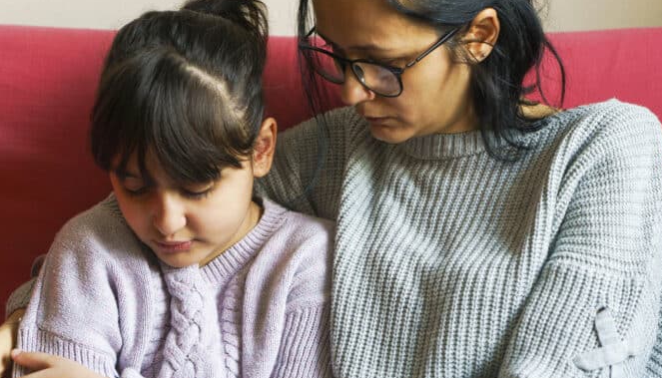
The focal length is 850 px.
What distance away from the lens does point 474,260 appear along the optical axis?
113cm

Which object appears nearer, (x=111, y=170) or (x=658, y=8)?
(x=111, y=170)

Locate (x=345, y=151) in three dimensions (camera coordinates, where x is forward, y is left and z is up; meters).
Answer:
(1.32, -0.02, 0.06)

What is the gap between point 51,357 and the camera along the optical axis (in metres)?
1.15

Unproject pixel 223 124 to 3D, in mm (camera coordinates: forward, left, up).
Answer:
(1083, 138, 83)

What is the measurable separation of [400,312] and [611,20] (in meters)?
0.86

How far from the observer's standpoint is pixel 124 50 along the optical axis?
1.11 m

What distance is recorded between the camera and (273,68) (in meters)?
1.44

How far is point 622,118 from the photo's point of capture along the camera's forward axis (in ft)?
3.73

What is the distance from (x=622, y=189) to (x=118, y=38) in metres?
0.69

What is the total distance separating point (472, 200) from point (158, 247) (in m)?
0.44

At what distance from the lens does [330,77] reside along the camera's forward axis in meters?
1.19

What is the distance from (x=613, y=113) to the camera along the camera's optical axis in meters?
1.15

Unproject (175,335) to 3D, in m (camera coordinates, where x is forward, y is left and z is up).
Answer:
(1.17, 0.21, -0.20)

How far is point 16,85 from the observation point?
4.64ft

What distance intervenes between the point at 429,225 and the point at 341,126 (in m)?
0.23

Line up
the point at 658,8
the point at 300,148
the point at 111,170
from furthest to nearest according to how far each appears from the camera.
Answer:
1. the point at 658,8
2. the point at 300,148
3. the point at 111,170

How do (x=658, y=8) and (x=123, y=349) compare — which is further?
(x=658, y=8)

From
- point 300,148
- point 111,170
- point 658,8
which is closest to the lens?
point 111,170

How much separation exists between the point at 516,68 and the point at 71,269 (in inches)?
27.1

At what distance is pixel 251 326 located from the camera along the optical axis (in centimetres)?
117

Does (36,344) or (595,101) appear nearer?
(36,344)

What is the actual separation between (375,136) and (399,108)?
0.07 m
